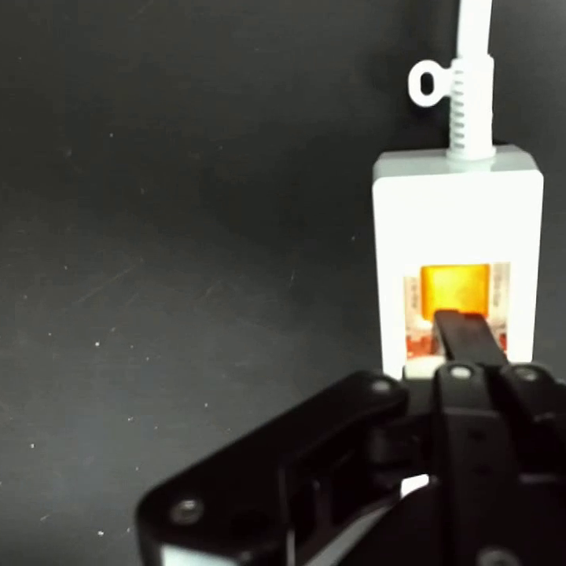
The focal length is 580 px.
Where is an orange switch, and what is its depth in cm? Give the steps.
Position in the image: (453, 284)
Edges: (421, 293), (488, 291)
Size in the image = √((488 − 421)² + (293 − 291)²) = 67 px
True size ≈ 2.1 cm
Distance from the camera = focal length × true size / size in the image = 580 × 2.1 / 67 = 18.2 cm
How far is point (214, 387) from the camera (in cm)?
25.4
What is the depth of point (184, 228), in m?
0.222
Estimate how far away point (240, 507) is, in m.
0.087
